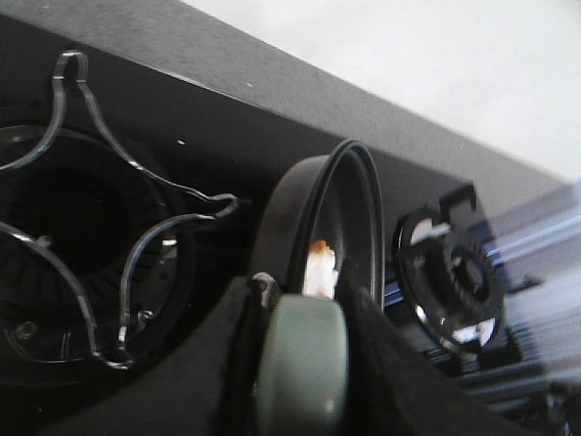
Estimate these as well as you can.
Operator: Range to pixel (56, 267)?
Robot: Roughly 10.7 inches.
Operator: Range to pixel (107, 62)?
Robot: Roughly 16.2 inches.
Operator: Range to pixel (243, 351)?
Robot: Roughly 3.5 inches.
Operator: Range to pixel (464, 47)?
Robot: Roughly 24.5 inches.
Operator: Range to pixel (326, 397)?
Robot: Roughly 3.3 inches.
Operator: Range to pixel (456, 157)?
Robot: Roughly 30.6 inches.
